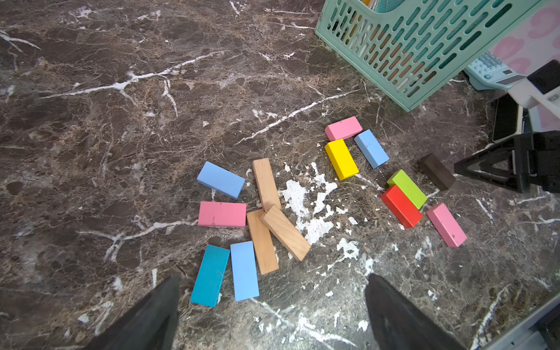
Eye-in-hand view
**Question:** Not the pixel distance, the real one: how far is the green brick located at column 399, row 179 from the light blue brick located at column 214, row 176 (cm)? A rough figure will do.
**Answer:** The distance is about 30 cm.

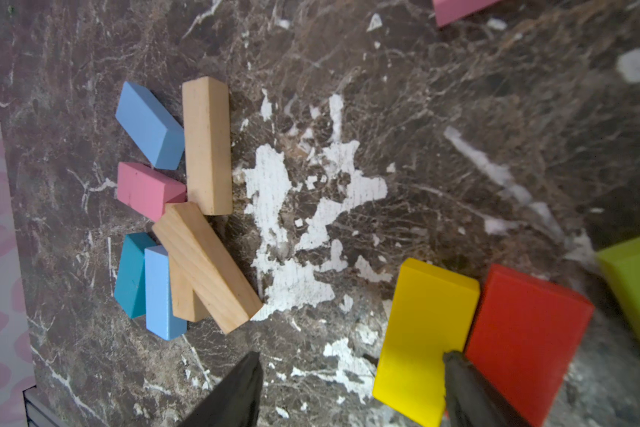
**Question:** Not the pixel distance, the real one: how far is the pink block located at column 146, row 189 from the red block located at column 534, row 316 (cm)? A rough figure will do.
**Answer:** The distance is about 23 cm.

